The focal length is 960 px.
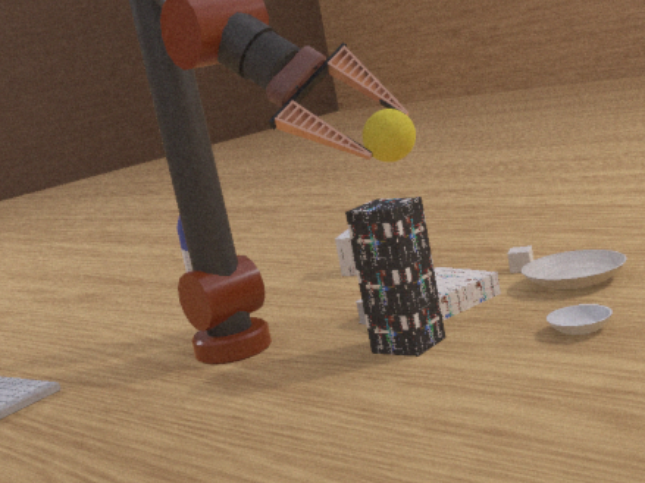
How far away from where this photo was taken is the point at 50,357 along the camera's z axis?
1.630 m

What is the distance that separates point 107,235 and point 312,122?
182.2 centimetres

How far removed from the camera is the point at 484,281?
1470 mm

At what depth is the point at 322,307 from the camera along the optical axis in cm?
161.2

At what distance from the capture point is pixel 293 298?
1.704m

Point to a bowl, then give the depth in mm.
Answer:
[579, 319], 1291 mm

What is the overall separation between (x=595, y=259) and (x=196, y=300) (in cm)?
62.8

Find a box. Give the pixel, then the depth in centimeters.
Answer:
(395, 276), 127.2 centimeters

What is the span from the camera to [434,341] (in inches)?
51.78

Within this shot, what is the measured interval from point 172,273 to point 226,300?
72.6cm

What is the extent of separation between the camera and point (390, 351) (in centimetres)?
131.4

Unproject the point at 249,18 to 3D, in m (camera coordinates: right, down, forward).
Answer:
(-0.086, -0.260, 1.116)

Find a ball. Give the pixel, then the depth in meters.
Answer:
[388, 135], 1.034 meters

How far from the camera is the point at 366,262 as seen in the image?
4.251 ft

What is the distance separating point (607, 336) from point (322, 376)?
14.63 inches

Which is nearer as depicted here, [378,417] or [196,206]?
[378,417]

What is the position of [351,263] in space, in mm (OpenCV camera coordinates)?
(54, 40, 1778)

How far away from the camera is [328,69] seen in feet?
3.648
